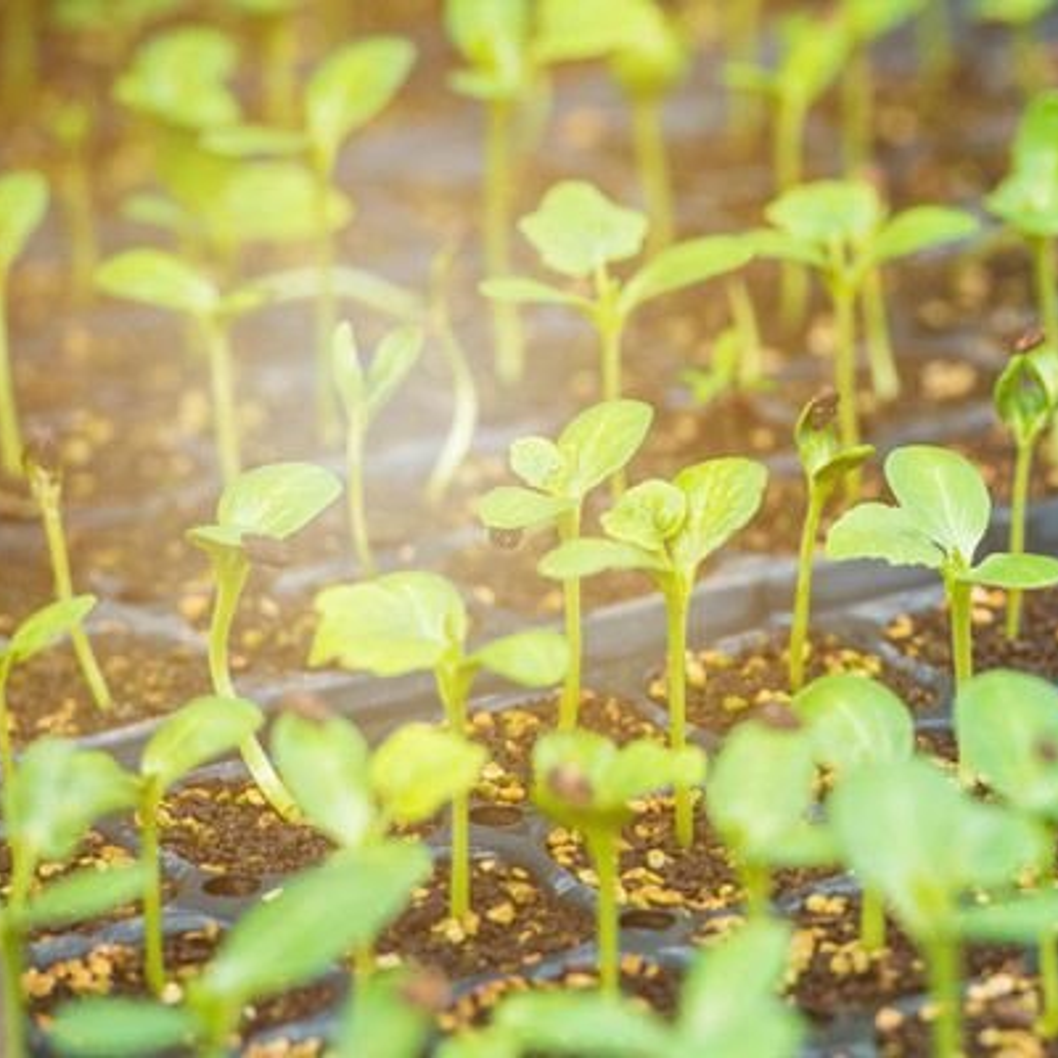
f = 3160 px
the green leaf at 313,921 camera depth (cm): 40.9
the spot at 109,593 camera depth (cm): 62.8
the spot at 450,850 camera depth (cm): 53.0
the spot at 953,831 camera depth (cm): 42.2
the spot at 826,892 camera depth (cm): 51.3
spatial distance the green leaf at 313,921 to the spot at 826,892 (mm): 123
